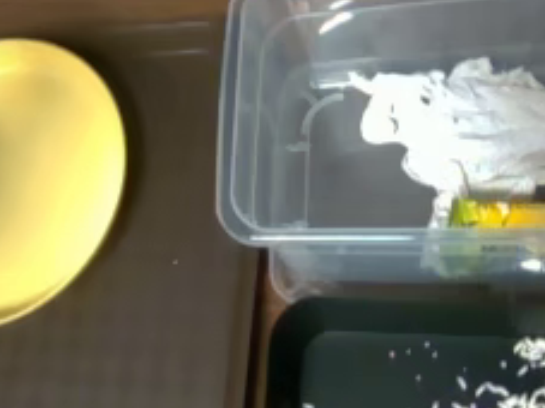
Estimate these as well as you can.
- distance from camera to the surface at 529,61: 423 millimeters
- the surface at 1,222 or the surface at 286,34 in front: the surface at 286,34
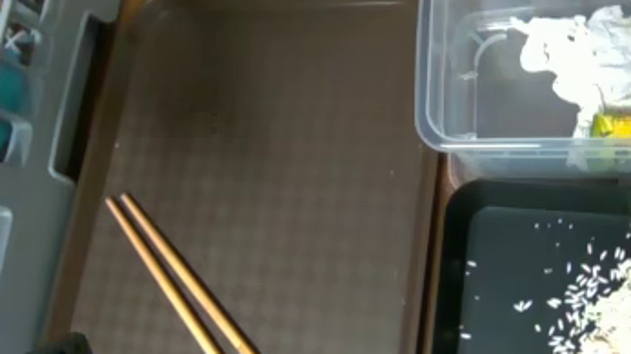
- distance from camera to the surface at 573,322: 352 millimeters
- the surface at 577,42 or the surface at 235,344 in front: the surface at 577,42
